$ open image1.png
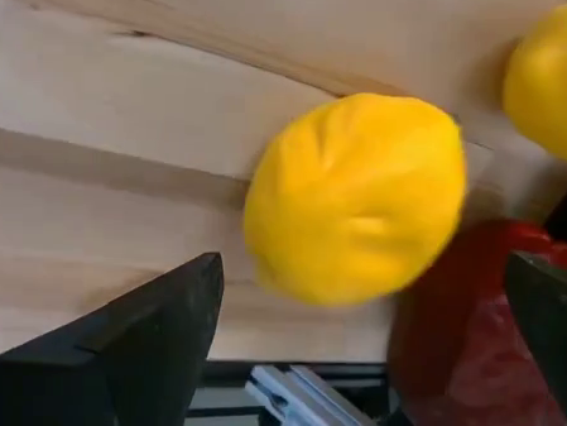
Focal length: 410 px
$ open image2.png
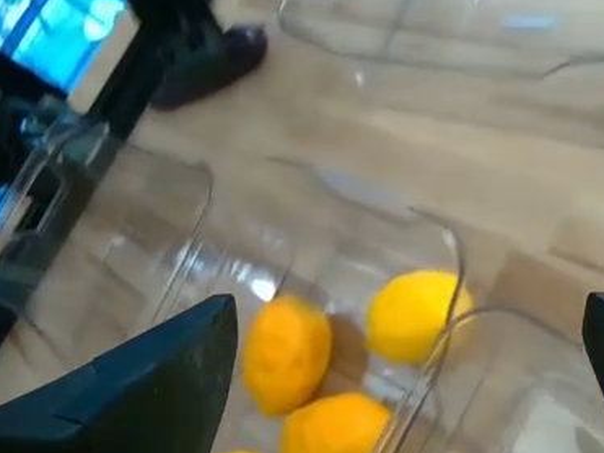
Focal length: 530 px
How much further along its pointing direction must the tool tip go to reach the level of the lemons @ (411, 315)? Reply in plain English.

Approx. 174 millimetres.

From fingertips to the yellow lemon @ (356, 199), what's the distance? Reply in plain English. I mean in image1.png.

approx 23 millimetres

